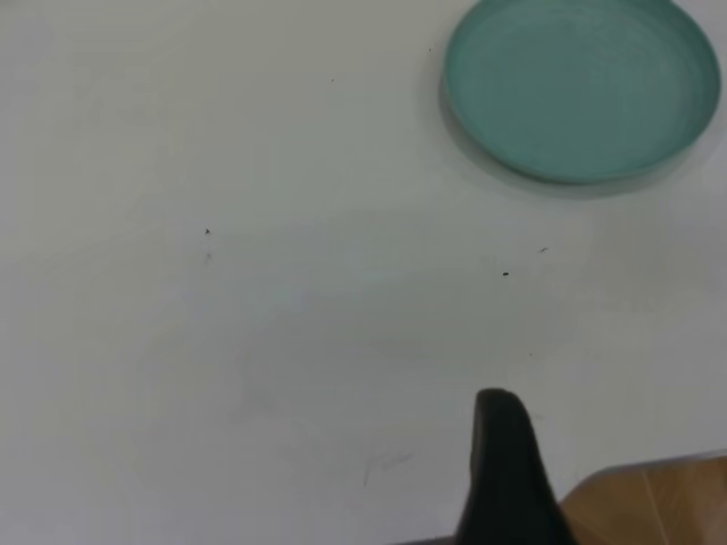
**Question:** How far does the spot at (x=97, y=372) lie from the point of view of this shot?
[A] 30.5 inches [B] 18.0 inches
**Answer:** [B]

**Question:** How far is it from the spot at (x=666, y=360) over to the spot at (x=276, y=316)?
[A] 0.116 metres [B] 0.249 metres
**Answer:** [B]

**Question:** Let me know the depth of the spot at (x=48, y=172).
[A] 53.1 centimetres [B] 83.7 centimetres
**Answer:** [A]

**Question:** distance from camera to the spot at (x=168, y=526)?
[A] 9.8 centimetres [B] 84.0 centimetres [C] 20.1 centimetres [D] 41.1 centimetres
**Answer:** [D]

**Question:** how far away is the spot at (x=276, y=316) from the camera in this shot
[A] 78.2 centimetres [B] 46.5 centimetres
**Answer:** [B]

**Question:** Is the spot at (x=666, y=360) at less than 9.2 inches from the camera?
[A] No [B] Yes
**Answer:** [A]

